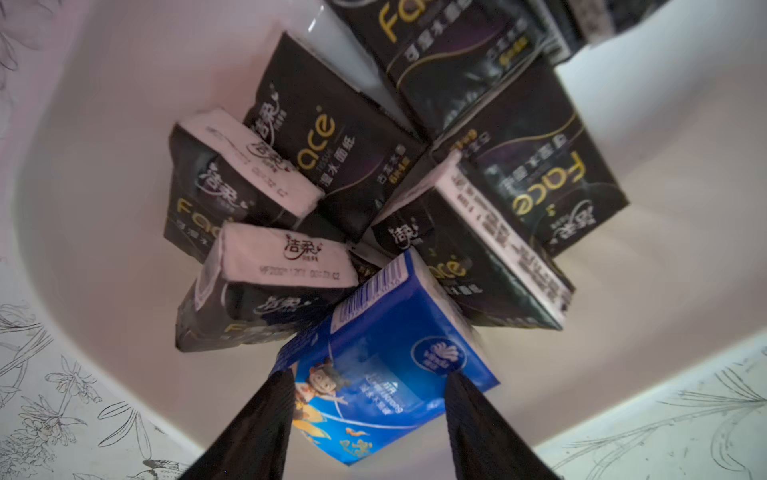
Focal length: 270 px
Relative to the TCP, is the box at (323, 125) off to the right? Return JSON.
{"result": false}

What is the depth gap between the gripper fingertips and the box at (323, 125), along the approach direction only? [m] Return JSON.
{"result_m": 0.040}

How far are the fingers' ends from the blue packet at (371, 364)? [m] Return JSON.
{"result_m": 0.011}

